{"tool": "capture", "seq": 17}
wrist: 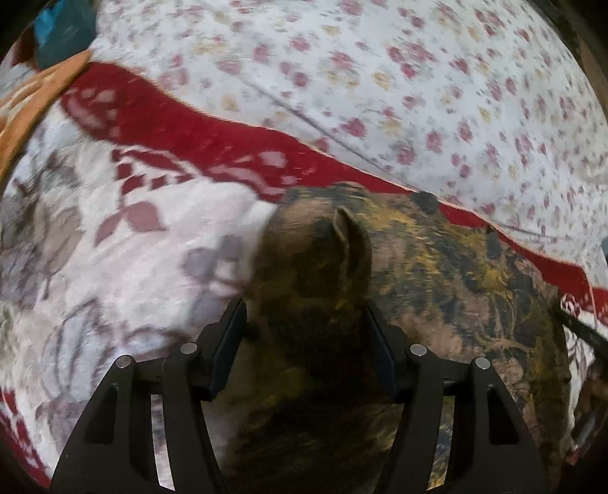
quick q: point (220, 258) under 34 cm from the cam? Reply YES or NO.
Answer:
YES
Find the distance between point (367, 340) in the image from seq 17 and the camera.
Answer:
9.8 cm from the camera.
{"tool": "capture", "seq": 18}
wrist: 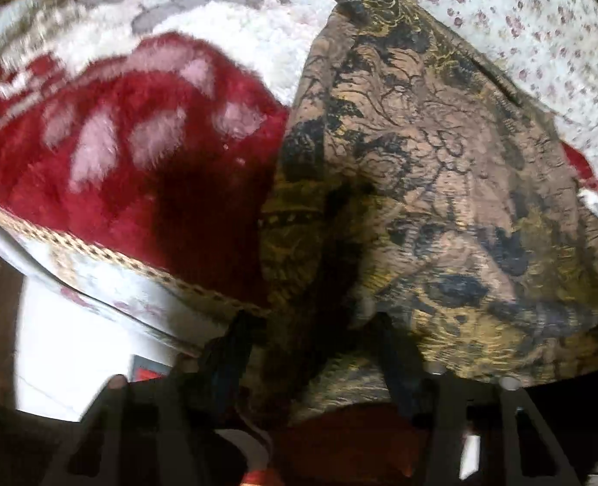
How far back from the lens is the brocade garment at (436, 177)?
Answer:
The brocade garment at (436, 177) sits about 10.4 cm away.
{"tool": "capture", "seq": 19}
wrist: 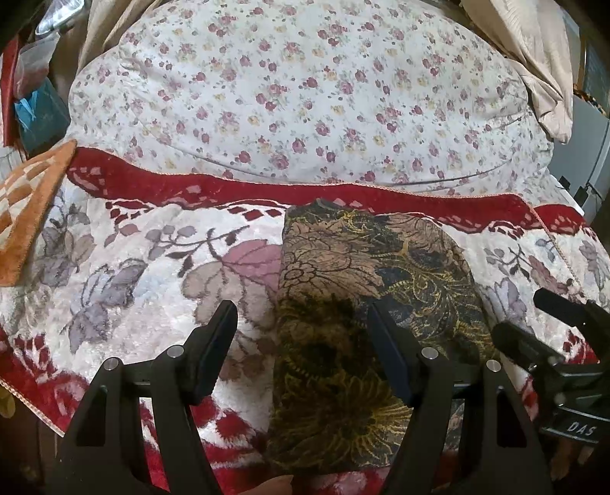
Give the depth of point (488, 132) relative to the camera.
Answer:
I'd say 46.8 cm.
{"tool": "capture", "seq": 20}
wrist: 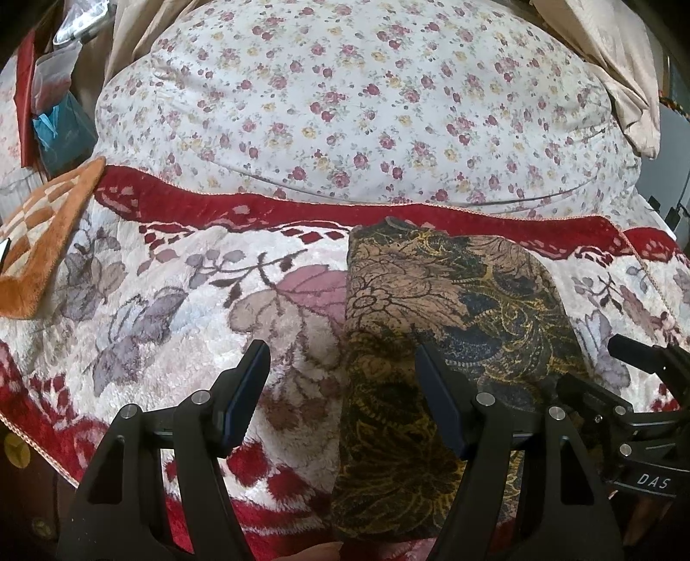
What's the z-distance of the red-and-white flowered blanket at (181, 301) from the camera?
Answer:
The depth is 23.9 cm.
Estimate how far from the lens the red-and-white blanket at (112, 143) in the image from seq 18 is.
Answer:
The camera is 7.5 cm from the red-and-white blanket at (112, 143) in the image from seq 18.
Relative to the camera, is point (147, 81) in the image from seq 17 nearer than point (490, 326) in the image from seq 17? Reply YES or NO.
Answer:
NO
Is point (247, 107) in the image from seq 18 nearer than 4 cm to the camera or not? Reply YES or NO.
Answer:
NO
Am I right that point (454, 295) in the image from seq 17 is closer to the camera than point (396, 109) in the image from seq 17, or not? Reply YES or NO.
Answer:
YES
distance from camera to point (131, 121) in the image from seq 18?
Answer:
7.5 cm.
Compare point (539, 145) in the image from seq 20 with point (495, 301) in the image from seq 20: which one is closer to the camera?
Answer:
Closer: point (495, 301) in the image from seq 20
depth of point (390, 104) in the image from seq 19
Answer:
Roughly 43.8 cm.
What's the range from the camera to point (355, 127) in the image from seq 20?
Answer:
Around 41.2 cm.
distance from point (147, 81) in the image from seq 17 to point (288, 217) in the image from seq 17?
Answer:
It comes to 30.8 cm.
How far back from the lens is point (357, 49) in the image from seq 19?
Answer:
It's about 38.0 cm away.
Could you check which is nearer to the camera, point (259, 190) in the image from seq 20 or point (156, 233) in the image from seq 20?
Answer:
Point (156, 233) in the image from seq 20 is in front.
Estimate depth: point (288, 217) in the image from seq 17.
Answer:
About 15.5 cm.
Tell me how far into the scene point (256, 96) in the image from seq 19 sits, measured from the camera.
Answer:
Around 41.6 cm.
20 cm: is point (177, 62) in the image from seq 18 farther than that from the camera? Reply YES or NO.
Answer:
NO
